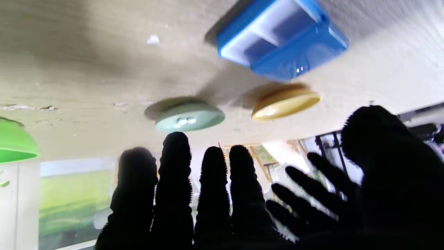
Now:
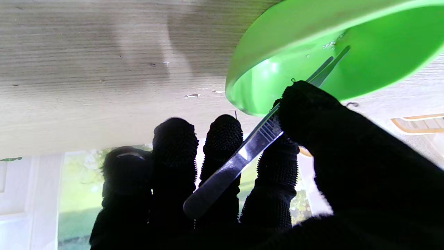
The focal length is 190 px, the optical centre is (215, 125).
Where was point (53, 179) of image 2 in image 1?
out of view
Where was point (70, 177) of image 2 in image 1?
out of view
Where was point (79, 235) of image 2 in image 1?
out of view
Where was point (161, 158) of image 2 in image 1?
moved
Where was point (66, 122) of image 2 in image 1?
out of view
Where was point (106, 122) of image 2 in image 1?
out of view
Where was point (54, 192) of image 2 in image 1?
out of view
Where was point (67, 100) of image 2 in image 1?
out of view
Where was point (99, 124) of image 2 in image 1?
out of view
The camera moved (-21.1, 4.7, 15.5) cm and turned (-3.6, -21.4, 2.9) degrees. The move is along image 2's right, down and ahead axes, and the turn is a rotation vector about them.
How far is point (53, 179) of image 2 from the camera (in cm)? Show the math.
Same point in image 1: out of view, so can't triangulate
Depth by eye ≈ 37.8 cm
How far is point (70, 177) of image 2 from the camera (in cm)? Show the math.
Same point in image 1: out of view, so can't triangulate
Depth by eye ≈ 38.4 cm
